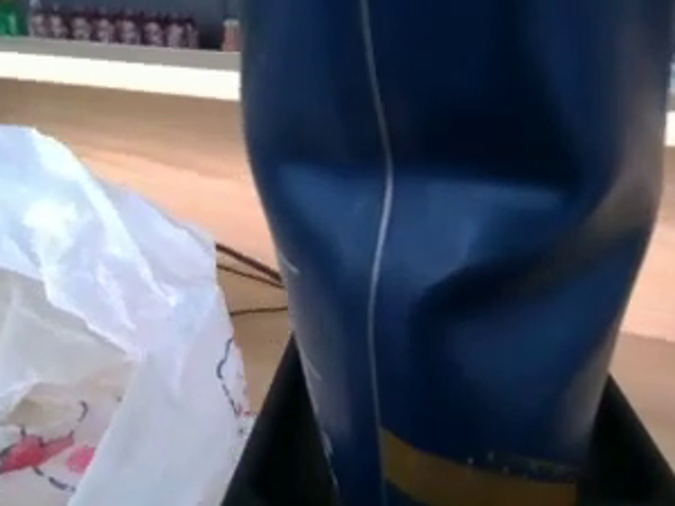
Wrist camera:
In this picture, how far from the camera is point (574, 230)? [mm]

53 millimeters

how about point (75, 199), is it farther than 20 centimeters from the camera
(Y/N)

Y

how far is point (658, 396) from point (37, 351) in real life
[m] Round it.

0.38 meters

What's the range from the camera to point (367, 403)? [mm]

61 millimeters

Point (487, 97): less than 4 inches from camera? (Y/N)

Y

